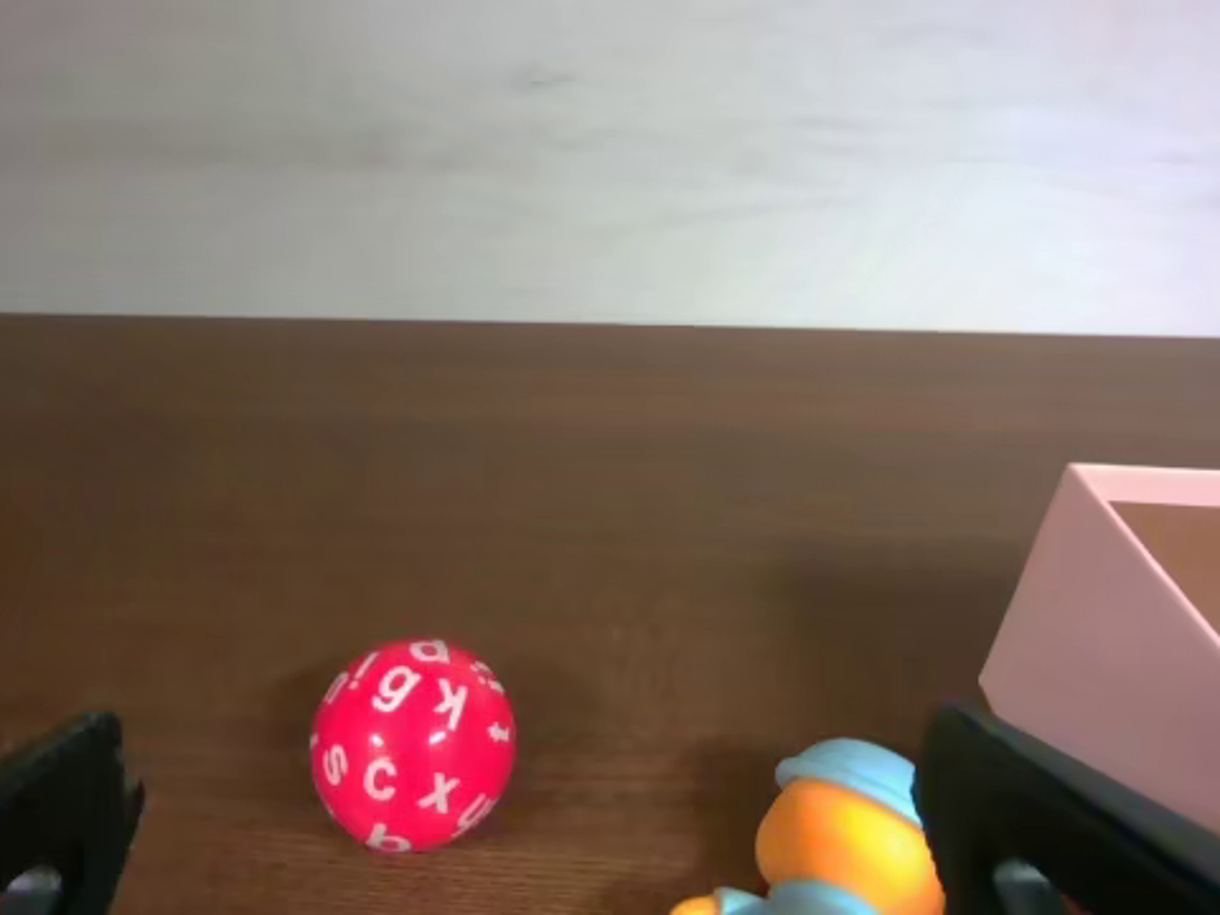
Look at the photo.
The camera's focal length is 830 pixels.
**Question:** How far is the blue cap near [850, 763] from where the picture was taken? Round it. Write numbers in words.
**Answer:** Nine inches

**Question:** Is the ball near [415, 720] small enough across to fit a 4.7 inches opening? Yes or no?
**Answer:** Yes

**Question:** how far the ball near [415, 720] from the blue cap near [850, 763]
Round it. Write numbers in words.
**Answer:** Five inches

